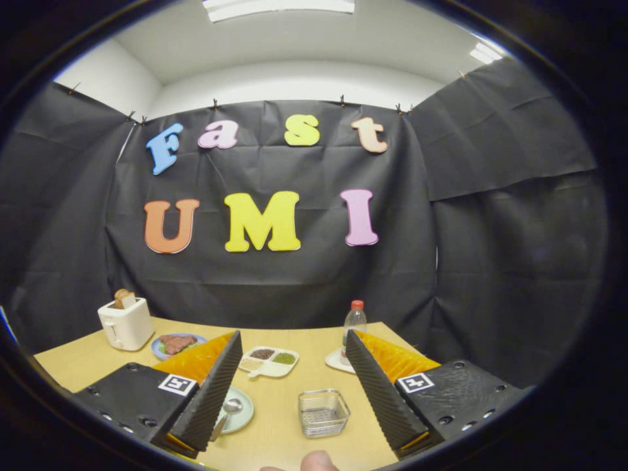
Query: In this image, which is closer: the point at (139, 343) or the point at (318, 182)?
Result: The point at (139, 343), I think.
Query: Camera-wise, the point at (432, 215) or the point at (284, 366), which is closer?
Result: the point at (284, 366)
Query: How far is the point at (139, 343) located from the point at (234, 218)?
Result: The distance is about 74 centimeters.
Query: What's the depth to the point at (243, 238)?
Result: The point at (243, 238) sits about 92 centimeters away.
